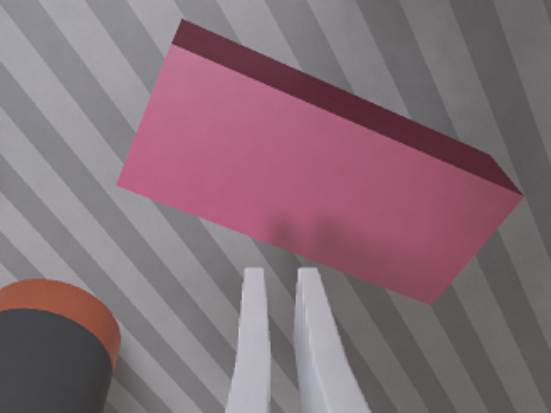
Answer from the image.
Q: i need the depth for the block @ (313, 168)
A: 14.3 centimeters
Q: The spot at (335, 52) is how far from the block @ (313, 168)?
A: 3.4 centimeters
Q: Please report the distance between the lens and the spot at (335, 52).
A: 15.0 centimeters
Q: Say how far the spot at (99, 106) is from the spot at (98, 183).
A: 2.7 centimeters
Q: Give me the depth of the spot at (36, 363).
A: 16.1 centimeters
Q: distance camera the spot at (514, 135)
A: 16.7 centimeters
